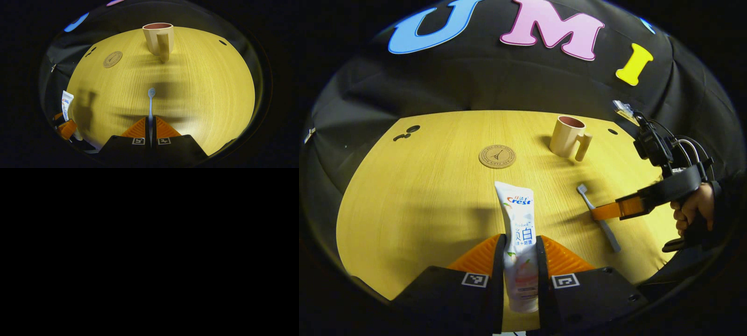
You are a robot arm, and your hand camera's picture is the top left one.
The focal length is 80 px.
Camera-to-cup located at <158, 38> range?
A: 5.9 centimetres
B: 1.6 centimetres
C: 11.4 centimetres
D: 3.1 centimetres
C
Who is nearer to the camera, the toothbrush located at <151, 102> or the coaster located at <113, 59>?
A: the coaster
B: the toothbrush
B
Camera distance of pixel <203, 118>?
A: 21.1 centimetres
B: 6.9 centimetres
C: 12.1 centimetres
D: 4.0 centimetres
C
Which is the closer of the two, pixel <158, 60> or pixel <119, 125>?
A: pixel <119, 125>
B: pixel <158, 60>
A
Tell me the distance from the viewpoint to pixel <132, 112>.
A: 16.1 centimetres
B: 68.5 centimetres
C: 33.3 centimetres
A
